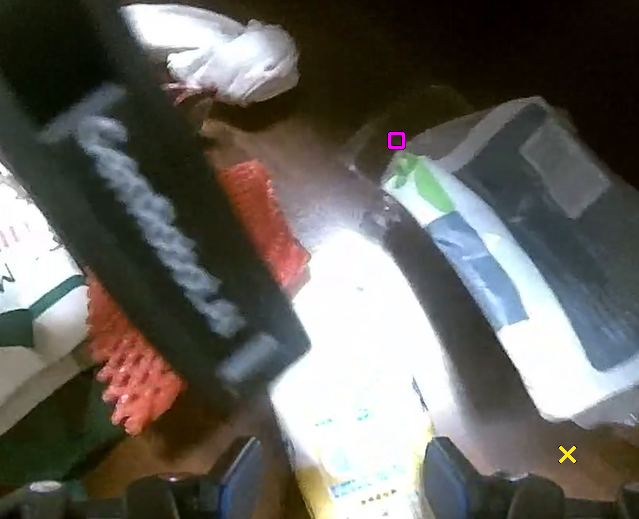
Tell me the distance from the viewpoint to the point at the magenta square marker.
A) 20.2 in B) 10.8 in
B
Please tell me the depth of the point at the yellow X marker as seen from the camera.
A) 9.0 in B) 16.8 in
A
